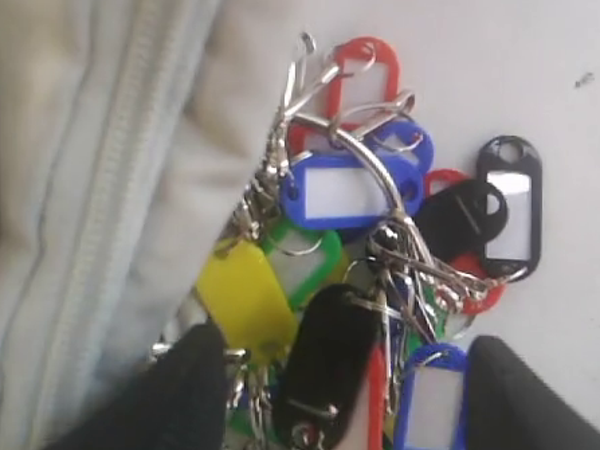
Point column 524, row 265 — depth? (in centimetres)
20.6 centimetres

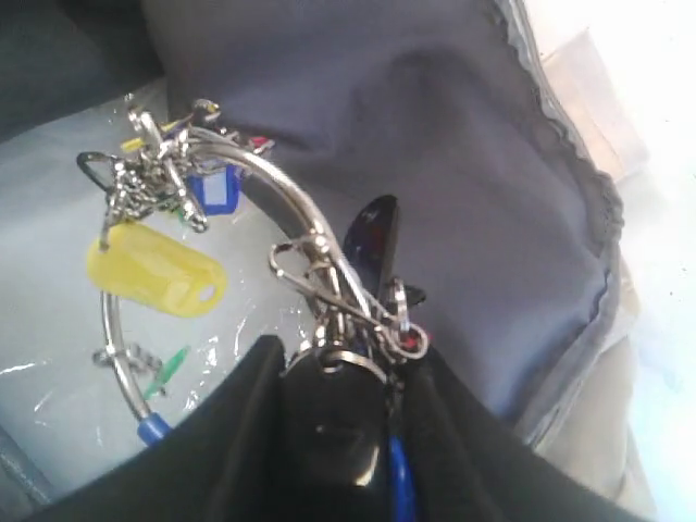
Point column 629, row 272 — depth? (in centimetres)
39.0 centimetres

